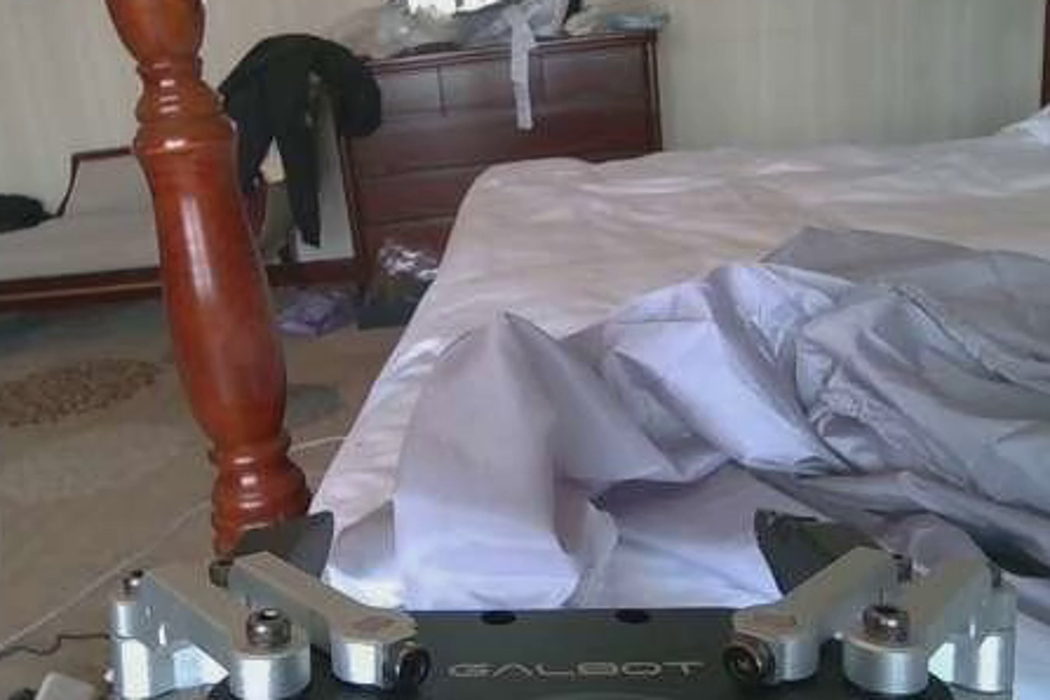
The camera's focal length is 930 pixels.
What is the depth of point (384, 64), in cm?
327.7
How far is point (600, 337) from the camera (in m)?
0.52
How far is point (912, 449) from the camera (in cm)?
42.1
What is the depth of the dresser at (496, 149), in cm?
335.7
